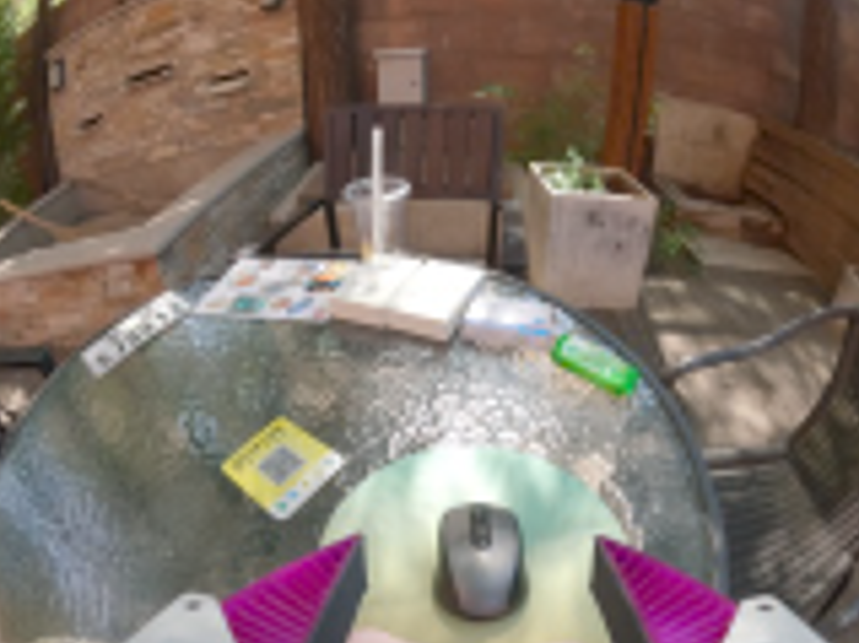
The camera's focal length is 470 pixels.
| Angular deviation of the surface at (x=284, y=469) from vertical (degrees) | 90 degrees |
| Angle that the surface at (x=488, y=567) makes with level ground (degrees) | 6 degrees |
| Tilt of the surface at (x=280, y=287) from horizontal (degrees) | 1 degree |
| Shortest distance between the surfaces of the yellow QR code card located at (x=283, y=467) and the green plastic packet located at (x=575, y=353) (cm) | 23.8 cm |
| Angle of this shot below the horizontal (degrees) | 34 degrees |
